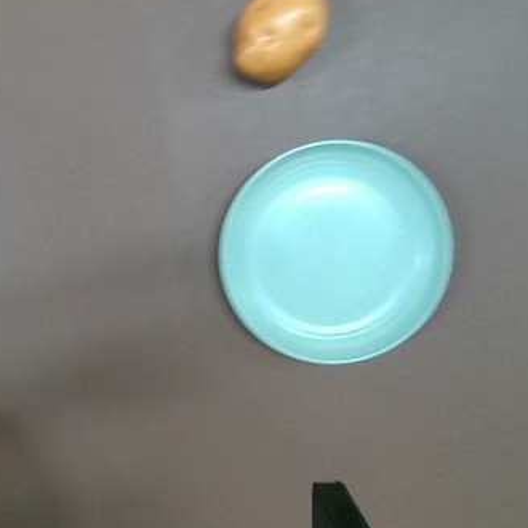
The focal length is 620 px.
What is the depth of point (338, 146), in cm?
53.6
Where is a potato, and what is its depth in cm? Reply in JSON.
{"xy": [284, 24], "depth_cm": 49.3}
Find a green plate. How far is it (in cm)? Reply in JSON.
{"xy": [336, 236], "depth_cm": 55.4}
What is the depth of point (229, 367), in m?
0.592
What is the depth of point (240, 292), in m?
0.561
